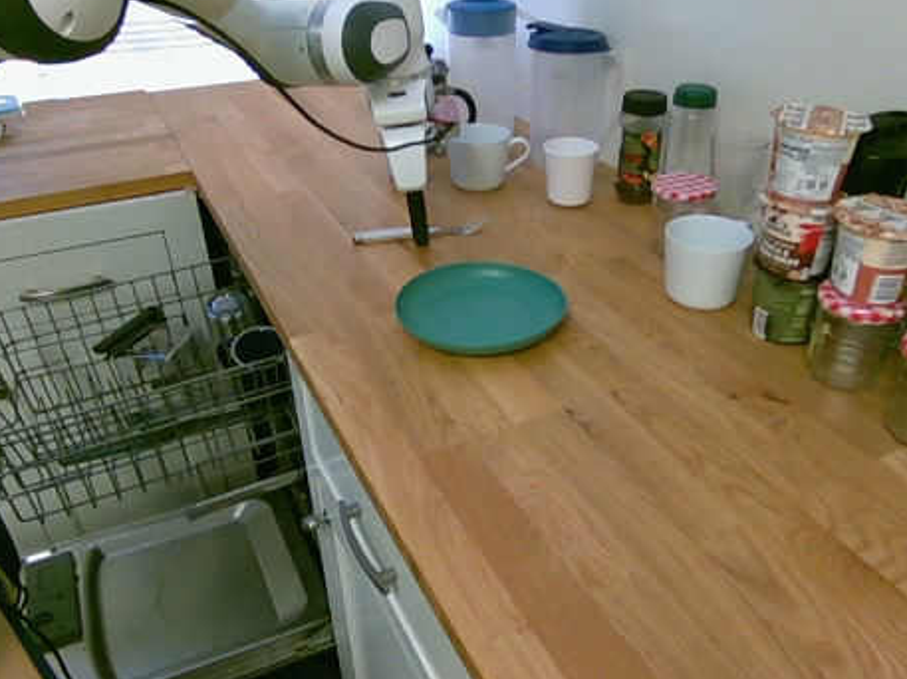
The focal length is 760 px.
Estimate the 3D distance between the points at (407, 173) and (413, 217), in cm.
8.8
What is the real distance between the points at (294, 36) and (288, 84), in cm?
7.0
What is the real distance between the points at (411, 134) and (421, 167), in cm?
4.1
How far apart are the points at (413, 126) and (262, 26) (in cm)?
19.5
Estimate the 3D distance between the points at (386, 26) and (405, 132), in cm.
12.0
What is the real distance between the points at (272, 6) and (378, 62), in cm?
13.9
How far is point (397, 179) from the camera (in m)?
0.924
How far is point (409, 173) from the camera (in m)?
0.921
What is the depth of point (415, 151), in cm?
91.1
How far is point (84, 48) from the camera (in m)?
0.500
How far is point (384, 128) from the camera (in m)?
0.913
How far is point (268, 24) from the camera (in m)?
0.845
